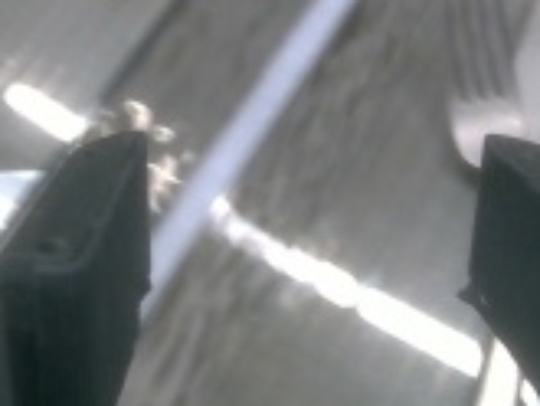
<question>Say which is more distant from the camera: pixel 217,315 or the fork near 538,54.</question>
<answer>The fork near 538,54, I'd say.</answer>
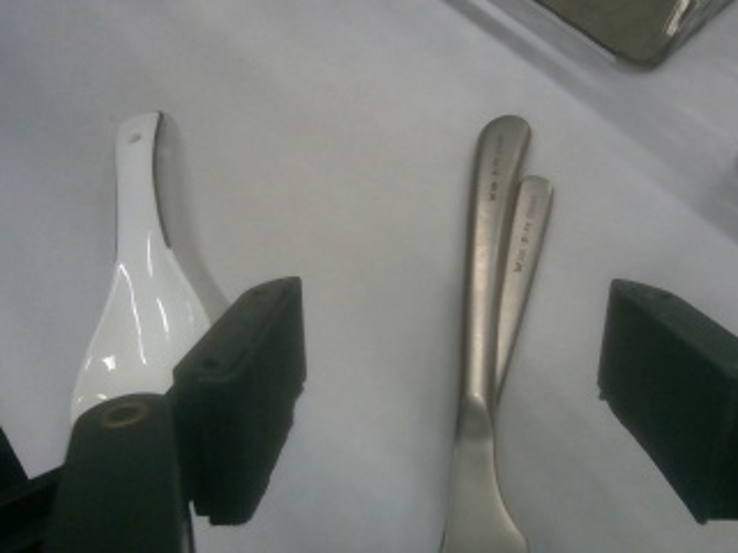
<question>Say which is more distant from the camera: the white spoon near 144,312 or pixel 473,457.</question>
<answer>The white spoon near 144,312, I'd say.</answer>
